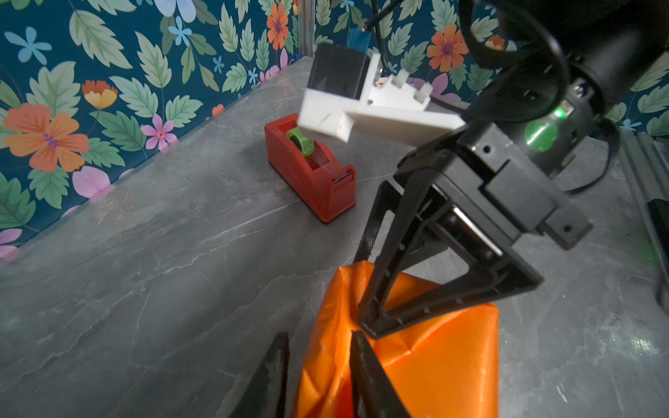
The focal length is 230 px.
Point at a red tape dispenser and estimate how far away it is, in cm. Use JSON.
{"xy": [303, 160], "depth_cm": 30.9}
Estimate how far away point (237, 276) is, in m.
0.276
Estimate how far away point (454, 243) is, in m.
0.107
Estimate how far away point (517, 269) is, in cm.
9.9
